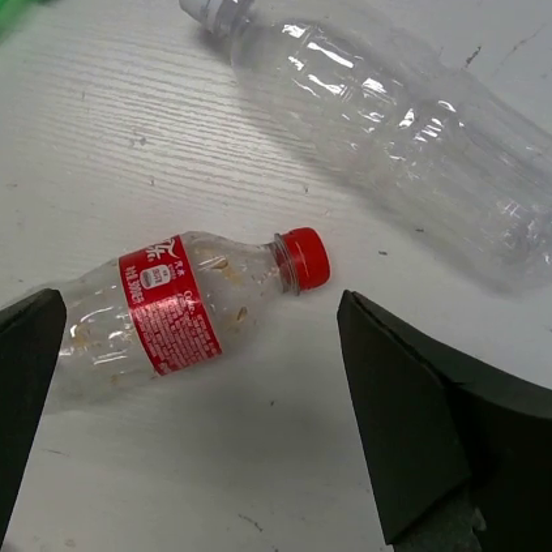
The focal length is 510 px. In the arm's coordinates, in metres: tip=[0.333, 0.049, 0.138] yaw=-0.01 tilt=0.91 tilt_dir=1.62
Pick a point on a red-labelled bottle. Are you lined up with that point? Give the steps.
Red-labelled bottle: pixel (174, 304)
Where the gripper would land if it went straight down: (222, 287)
Gap right in the image: about -0.020 m
Gap up in the image: about -0.007 m
Image right, in the arm's axes = (cos(yaw), sin(yaw)) = (cos(-0.01), sin(-0.01)) = (1.000, -0.010)
Image up, in the arm's axes = (-sin(yaw), cos(yaw)) = (0.010, 1.000)
Move = gap right * image right + gap up * image up = -0.020 * (1.000, -0.010) + (-0.007) * (0.010, 1.000) = (-0.020, -0.007) m
New position = tip + move = (0.333, 0.049) + (-0.020, -0.007) = (0.313, 0.042) m
Length of the move = sqrt((-0.020)^2 + (-0.007)^2) = 0.021 m
Lined up (within 0.02 m)? 0.021 >= 0.02, so no
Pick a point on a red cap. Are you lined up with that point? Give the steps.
Red cap: pixel (304, 245)
Where the gripper would land if it went straight down: (222, 287)
Gap right in the image: about 0.038 m
Gap up in the image: about 0.018 m
Image right, in the arm's axes = (cos(yaw), sin(yaw)) = (cos(-0.01), sin(-0.01)) = (1.000, -0.010)
Image up, in the arm's axes = (-sin(yaw), cos(yaw)) = (0.010, 1.000)
Move = gap right * image right + gap up * image up = 0.038 * (1.000, -0.010) + 0.018 * (0.010, 1.000) = (0.038, 0.018) m
New position = tip + move = (0.333, 0.049) + (0.038, 0.018) = (0.371, 0.067) m
Length of the move = sqrt(0.038^2 + 0.018^2) = 0.042 m
Lined up (within 0.02 m)? 0.042 >= 0.02, so no
